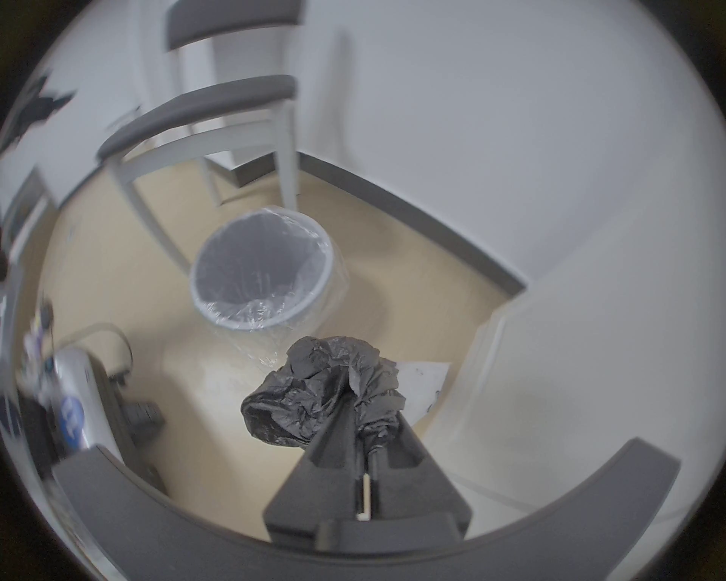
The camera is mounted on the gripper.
Q: Who's farther from the camera here, the spot at (233, 199) or the spot at (183, 263)?
A: spot at (233, 199)
Q: Who's farther from the camera here, the spot at (397, 159) or the spot at (456, 431)?
A: spot at (397, 159)
Q: Please determine how far apart the spot at (428, 196) and the spot at (183, 263) are. Report lengths in millimetres. Digits only.
A: 765
Q: How much distance lies between the spot at (436, 210) and the spot at (397, 159), point to point? Report lengths in millimetres. Digits only.
A: 210
Q: how far away is the spot at (508, 291) from the camera in this shot
Report lengths in millimetres. Digits only.
A: 608
Q: Give me the depth of the spot at (428, 196). Report lengths in millimetres. Digits only.
A: 581
Q: Next, the distance between the spot at (233, 199) and the spot at (508, 291). Report lengths in millimetres. Digits only.
A: 1112
